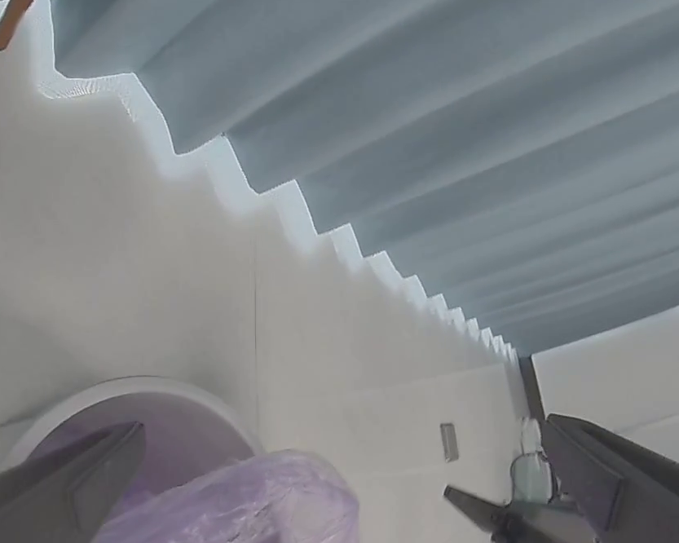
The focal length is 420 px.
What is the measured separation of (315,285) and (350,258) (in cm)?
18.9

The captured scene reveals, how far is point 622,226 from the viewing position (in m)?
1.073

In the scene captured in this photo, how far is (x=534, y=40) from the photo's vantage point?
0.482 m

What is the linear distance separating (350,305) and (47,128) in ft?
2.331

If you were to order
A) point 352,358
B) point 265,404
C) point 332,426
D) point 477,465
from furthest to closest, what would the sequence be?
point 477,465 > point 352,358 > point 332,426 > point 265,404

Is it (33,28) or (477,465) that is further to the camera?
(477,465)

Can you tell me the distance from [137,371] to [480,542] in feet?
4.233

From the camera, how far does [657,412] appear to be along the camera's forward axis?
6.670ft

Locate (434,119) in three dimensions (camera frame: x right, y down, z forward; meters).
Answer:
(0.174, -0.273, 0.719)

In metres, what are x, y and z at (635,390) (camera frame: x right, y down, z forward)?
(1.714, 0.731, 2.135)

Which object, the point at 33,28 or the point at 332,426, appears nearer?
the point at 33,28

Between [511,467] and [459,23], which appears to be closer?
[459,23]

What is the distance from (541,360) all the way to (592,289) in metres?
1.104

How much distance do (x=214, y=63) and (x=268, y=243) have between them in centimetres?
36.1

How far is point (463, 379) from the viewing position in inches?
59.71

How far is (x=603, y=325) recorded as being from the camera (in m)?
2.132

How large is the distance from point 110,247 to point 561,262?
4.163 feet

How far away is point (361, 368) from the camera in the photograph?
94.2 centimetres

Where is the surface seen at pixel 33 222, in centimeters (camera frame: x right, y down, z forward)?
(-35.4, -4.8, 41.7)

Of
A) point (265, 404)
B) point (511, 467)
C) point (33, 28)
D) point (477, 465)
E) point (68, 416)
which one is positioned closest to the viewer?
point (68, 416)

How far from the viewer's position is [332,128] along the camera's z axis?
634 mm

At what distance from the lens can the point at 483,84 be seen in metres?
0.537

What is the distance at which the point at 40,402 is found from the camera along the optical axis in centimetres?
37.7
